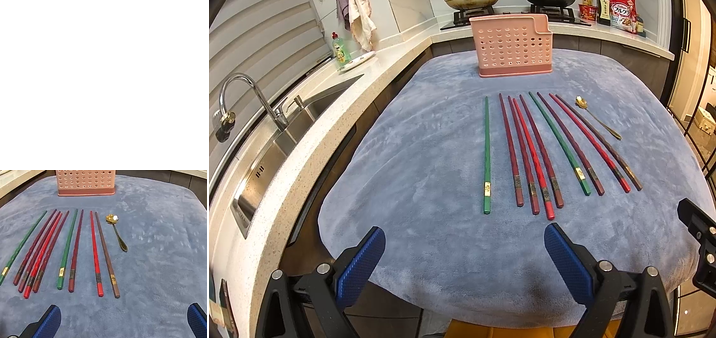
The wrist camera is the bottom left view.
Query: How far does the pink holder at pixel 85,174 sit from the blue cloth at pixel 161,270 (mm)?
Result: roughly 350 mm
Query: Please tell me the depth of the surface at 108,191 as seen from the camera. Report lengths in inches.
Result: I'd say 18.3 in.
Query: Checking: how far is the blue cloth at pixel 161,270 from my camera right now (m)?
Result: Close to 0.253 m.
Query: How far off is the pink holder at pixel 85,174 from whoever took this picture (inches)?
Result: I'd estimate 16.6 in.
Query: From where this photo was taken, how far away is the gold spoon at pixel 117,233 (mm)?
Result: Roughly 327 mm.
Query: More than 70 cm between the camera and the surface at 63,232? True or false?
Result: False.
